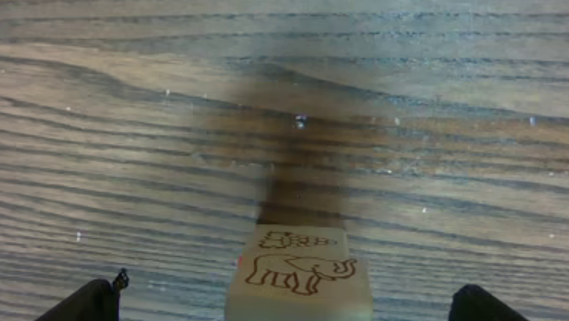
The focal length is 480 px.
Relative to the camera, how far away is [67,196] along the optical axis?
6.53 inches

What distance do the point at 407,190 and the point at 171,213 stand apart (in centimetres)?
7.8

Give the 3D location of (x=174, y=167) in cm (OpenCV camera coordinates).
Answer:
(-3.6, 0.2, 16.1)

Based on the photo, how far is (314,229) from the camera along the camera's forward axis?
156mm

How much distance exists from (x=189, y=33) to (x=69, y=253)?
86mm

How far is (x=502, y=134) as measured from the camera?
0.491 ft

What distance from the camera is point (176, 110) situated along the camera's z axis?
0.16m

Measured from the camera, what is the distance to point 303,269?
11.3 centimetres

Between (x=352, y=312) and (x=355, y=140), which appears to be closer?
(x=352, y=312)

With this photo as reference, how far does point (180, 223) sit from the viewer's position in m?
0.16

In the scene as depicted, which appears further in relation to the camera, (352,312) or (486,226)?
(486,226)

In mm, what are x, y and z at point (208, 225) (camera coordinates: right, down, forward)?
(-25, 21, 162)

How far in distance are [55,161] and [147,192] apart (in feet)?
0.11

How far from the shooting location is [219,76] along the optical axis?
15.6 centimetres

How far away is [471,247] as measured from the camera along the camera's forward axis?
15.5 centimetres

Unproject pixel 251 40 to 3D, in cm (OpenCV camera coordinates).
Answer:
(-1.0, -3.9, 15.4)

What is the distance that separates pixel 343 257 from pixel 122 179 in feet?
0.27

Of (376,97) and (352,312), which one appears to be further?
(376,97)

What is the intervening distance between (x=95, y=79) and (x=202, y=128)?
39 mm

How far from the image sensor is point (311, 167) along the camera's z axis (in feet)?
0.51

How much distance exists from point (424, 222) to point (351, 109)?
0.04 m
